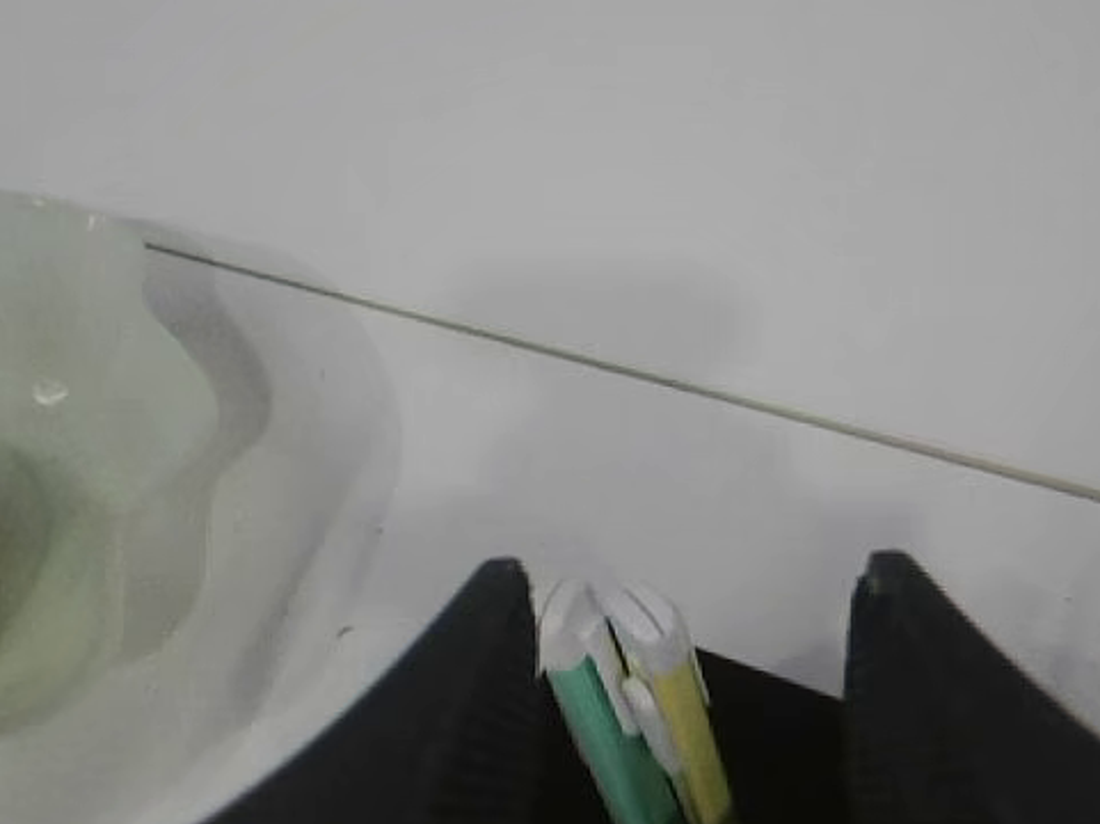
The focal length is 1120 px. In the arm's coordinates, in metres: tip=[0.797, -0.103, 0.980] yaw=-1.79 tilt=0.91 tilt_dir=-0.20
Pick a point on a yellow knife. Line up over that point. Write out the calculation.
Yellow knife: pixel (696, 763)
Spot straight below the gripper: (690, 740)
Gap right in the picture ≈ 0.002 m
Gap up in the picture ≈ -0.003 m
Picture right, in the arm's axes = (cos(yaw), sin(yaw)) = (cos(-1.79), sin(-1.79)) = (-0.217, -0.976)
Picture up, in the arm's axes = (-sin(yaw), cos(yaw)) = (0.976, -0.217)
Move = gap right × picture right + gap up × picture up = 0.002 × (-0.217, -0.976) + (-0.003) × (0.976, -0.217) = (-0.003, -0.001) m
Target = tip + move = (0.797, -0.103) + (-0.003, -0.001) = (0.794, -0.104) m
Distance to move = √((-0.003)² + (-0.001)²) = 0.003 m
Already lined up (within 0.02 m)? 0.003 < 0.02, so yes
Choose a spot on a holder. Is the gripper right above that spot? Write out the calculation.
Holder: pixel (792, 783)
Spot straight below the gripper: (690, 740)
Gap right in the picture ≈ 0.019 m
Gap up in the picture ≈ -0.007 m
Picture right, in the arm's axes = (cos(yaw), sin(yaw)) = (cos(-1.79), sin(-1.79)) = (-0.217, -0.976)
Picture up, in the arm's axes = (-sin(yaw), cos(yaw)) = (0.976, -0.217)
Move = gap right × picture right + gap up × picture up = 0.019 × (-0.217, -0.976) + (-0.007) × (0.976, -0.217) = (-0.011, -0.017) m
Target = tip + move = (0.797, -0.103) + (-0.011, -0.017) = (0.786, -0.120) m
Distance to move = √((-0.011)² + (-0.017)²) = 0.02025 m
Lined up (within 0.02 m)? 0.02025 ≥ 0.02, so no
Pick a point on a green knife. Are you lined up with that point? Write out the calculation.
Green knife: pixel (614, 763)
Spot straight below the gripper: (690, 740)
Gap right in the picture ≈ -0.015 m
Gap up in the picture ≈ -0.003 m
Picture right, in the arm's axes = (cos(yaw), sin(yaw)) = (cos(-1.79), sin(-1.79)) = (-0.217, -0.976)
Picture up, in the arm's axes = (-sin(yaw), cos(yaw)) = (0.976, -0.217)
Move = gap right × picture right + gap up × picture up = -0.015 × (-0.217, -0.976) + (-0.003) × (0.976, -0.217) = (0.000, 0.015) m
Target = tip + move = (0.797, -0.103) + (0.000, 0.015) = (0.797, -0.088) m
Distance to move = √(0.000² + 0.015²) = 0.015 m
Lined up (within 0.02 m)? 0.015 < 0.02, so yes
